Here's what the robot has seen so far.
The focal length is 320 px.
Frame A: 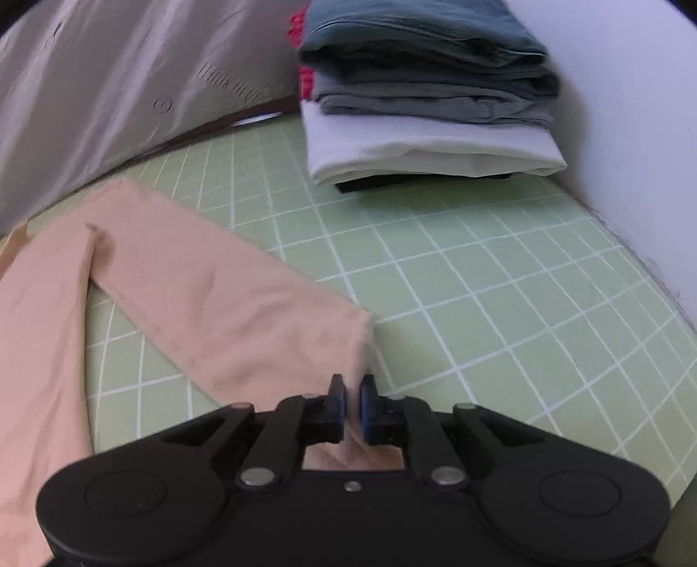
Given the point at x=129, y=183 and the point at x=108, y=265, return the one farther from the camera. The point at x=129, y=183.
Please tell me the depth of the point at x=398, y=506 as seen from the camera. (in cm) 4.8 cm.
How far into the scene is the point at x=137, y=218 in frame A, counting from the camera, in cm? 28.1 cm.
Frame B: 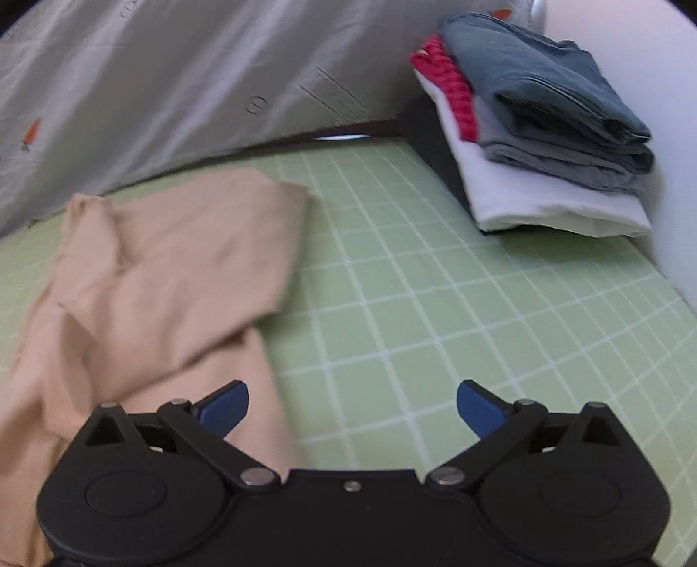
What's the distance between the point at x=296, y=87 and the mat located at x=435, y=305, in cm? 36.7 cm.
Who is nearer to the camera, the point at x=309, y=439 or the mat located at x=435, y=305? The point at x=309, y=439.
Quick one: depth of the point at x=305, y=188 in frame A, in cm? 30.5 cm.
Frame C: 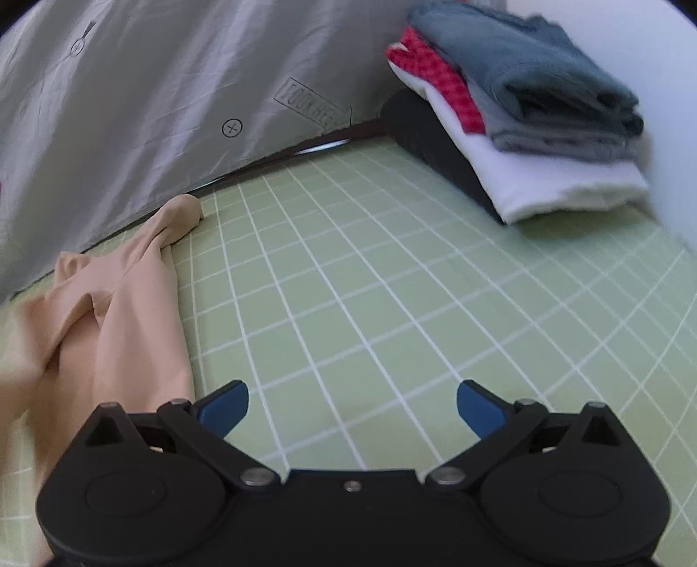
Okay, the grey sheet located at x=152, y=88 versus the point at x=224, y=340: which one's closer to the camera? The point at x=224, y=340.
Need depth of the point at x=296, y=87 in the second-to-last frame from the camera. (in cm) 37.9 cm.
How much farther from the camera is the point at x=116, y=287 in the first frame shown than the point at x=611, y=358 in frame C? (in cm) 4.0 cm.
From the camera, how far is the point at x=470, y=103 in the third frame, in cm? 24.8 cm.
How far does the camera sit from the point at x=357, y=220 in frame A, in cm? 26.5 cm.
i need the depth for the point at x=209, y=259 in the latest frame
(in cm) 30.3 cm.
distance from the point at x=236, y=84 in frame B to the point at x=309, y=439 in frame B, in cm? 44.9 cm.
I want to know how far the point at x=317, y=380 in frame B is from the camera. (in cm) 18.9 cm.
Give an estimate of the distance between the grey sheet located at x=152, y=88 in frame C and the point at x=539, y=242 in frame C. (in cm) 49.7 cm.
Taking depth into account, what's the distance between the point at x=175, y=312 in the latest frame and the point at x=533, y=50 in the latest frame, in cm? 37.4 cm.
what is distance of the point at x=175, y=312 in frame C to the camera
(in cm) 23.5 cm.
